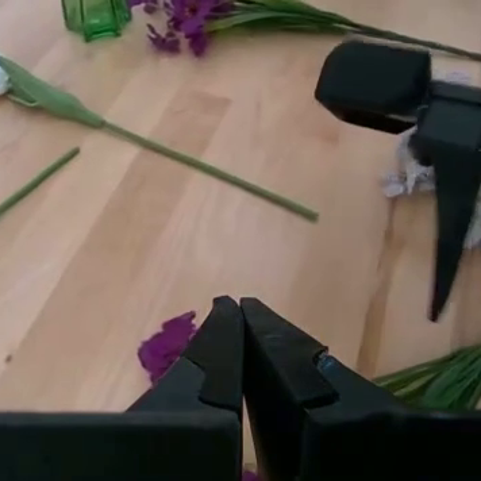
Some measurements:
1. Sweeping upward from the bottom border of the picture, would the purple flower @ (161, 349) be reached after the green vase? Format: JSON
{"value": "no"}
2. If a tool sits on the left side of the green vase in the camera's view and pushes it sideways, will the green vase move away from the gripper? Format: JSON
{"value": "no"}
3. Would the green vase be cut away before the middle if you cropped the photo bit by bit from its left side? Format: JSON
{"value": "yes"}
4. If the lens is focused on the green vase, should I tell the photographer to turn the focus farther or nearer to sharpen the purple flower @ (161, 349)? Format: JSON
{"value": "nearer"}
